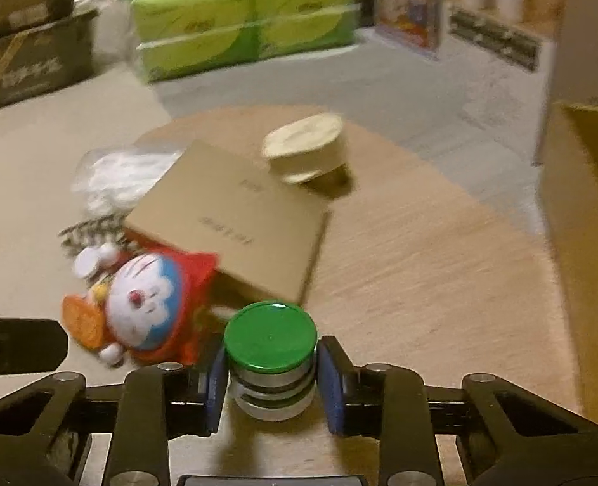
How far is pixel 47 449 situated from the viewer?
0.197 ft

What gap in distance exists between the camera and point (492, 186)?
29.0 cm

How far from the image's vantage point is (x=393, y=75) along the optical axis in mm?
449

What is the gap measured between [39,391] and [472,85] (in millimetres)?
366

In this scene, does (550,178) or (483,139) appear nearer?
(550,178)

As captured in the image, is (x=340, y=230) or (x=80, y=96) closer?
(x=340, y=230)

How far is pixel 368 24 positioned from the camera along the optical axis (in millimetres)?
594

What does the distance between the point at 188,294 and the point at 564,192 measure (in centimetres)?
19.1

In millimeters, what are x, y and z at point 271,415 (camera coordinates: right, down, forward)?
(-8, 51, 132)

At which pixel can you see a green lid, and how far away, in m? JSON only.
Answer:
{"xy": [271, 340], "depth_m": 0.128}

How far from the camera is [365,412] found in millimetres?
95

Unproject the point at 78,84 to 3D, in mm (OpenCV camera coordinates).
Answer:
(-256, -185, 489)

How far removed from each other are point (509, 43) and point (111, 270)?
296mm

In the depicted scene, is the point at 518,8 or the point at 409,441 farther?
the point at 518,8

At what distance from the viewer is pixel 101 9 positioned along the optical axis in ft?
1.621

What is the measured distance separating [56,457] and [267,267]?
155 mm

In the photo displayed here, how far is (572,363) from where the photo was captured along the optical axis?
179 mm

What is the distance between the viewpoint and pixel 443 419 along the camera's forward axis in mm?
88
